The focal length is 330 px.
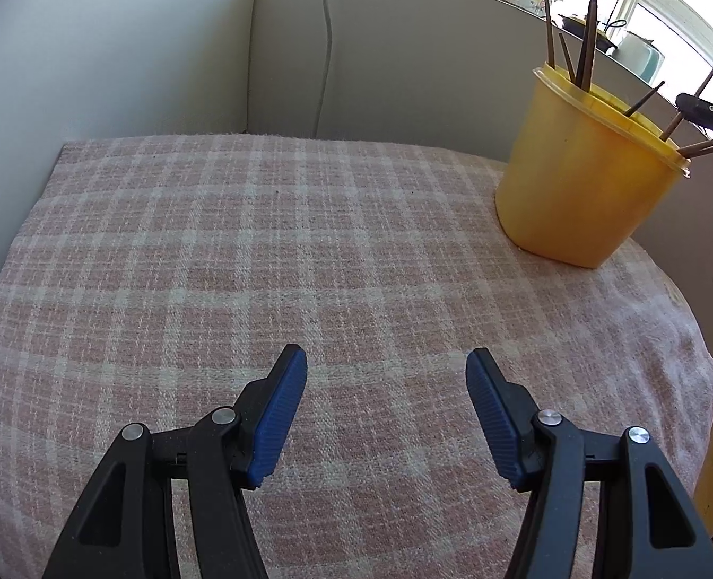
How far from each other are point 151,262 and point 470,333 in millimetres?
205

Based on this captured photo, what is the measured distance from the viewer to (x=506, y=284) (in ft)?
0.724

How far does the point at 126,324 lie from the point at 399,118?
0.412m

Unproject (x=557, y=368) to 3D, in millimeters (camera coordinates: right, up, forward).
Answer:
(132, -55, 183)

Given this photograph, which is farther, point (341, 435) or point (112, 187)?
point (112, 187)

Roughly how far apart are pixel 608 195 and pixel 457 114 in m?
0.261

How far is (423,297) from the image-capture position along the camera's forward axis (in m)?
0.201

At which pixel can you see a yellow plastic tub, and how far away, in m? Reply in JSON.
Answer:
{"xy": [584, 173], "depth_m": 0.172}

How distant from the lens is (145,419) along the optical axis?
0.418ft

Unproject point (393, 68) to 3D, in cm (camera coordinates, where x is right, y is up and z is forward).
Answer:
(4.4, 29.1, 36.0)

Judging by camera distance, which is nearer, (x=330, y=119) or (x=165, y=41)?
(x=165, y=41)

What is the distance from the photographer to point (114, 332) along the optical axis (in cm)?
14.8

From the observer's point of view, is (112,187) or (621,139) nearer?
(621,139)

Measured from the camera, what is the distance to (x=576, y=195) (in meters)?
0.188

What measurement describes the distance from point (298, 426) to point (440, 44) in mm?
424

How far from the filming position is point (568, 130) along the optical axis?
161 millimetres

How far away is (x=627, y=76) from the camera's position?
0.746 feet

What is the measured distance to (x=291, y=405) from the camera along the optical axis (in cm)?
10.0

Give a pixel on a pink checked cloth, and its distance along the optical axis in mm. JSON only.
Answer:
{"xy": [276, 264], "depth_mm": 197}
